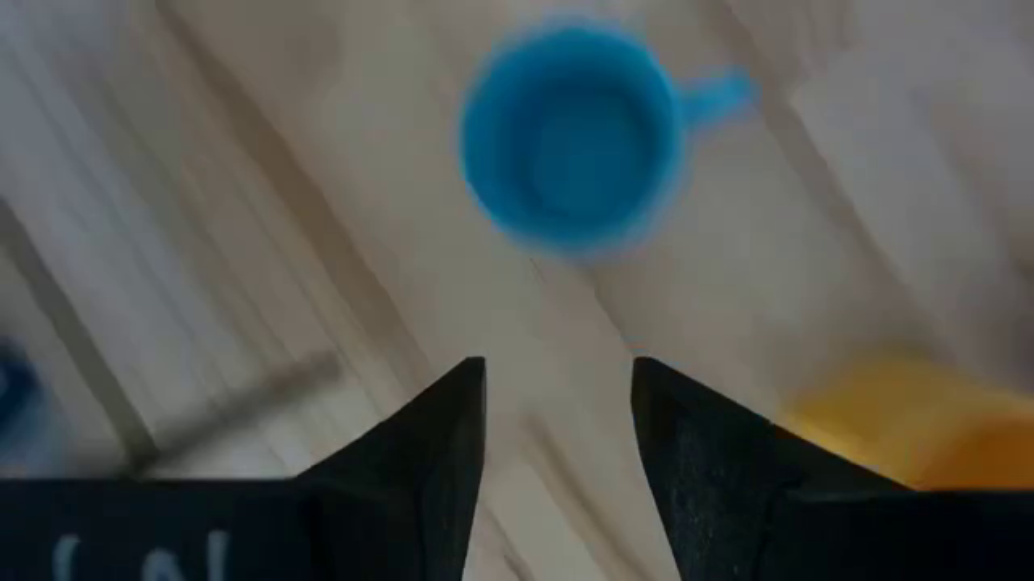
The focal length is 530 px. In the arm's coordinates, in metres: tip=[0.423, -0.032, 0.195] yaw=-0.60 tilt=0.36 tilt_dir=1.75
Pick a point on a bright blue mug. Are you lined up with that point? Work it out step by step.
Bright blue mug: pixel (564, 137)
Going straight down, the gripper lands at: (629, 296)
Gap right in the picture ≈ -0.035 m
Gap up in the picture ≈ 0.089 m
Picture right, in the arm's axes = (cos(yaw), sin(yaw)) = (cos(-0.60), sin(-0.60)) = (0.825, -0.565)
Picture up, in the arm's axes = (-sin(yaw), cos(yaw)) = (0.565, 0.825)
Move = gap right * picture right + gap up * picture up = -0.035 * (0.825, -0.565) + 0.089 * (0.565, 0.825) = (0.021, 0.093) m
New position = tip + move = (0.423, -0.032) + (0.021, 0.093) = (0.444, 0.061) m
Distance to move = sqrt(0.021^2 + 0.093^2) = 0.095 m
Lined up (within 0.02 m)? 0.095 >= 0.02, so no
